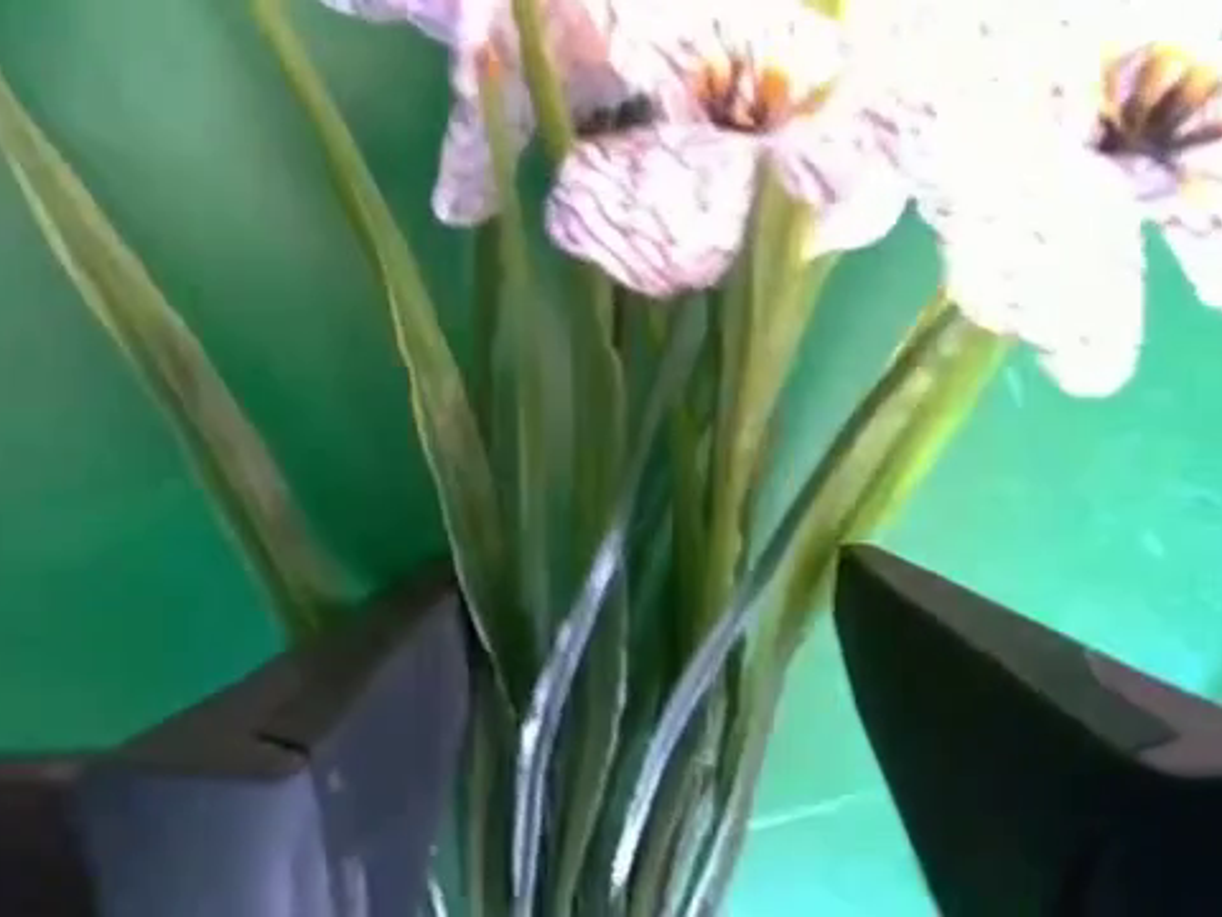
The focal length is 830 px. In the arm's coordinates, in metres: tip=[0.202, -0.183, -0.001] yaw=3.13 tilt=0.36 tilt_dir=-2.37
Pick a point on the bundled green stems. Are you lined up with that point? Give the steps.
Bundled green stems: at (596, 640)
Where the gripper would land: (645, 592)
Gap right in the picture: about -0.009 m
Gap up in the picture: about -0.003 m
Picture right, in the arm's axes = (cos(yaw), sin(yaw)) = (cos(3.13), sin(3.13)) = (-1.000, 0.012)
Picture up, in the arm's axes = (-sin(yaw), cos(yaw)) = (-0.012, -1.000)
Move = gap right * picture right + gap up * picture up = -0.009 * (-1.000, 0.012) + (-0.003) * (-0.012, -1.000) = (0.009, 0.003) m
Target = tip + move = (0.202, -0.183) + (0.009, 0.003) = (0.211, -0.180) m
Length of the move = sqrt(0.009^2 + 0.003^2) = 0.009 m
Lined up (within 0.02 m)? 0.009 < 0.02, so yes
